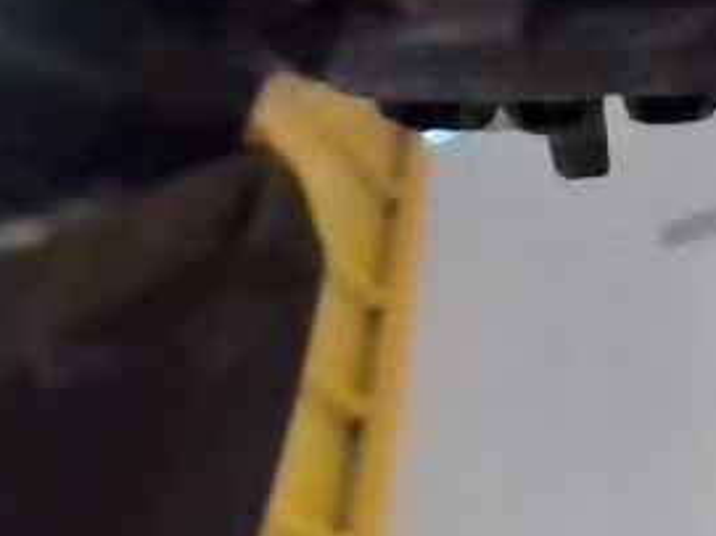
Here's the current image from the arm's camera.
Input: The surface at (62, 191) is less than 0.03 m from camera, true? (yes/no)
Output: no
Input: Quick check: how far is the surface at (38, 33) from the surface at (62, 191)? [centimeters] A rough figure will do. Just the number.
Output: 1
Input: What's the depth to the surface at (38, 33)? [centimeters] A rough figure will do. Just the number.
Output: 5
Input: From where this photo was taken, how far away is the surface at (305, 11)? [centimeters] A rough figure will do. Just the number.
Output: 5
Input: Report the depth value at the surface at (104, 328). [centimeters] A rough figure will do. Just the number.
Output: 5
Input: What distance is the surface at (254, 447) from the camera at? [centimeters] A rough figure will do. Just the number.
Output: 7
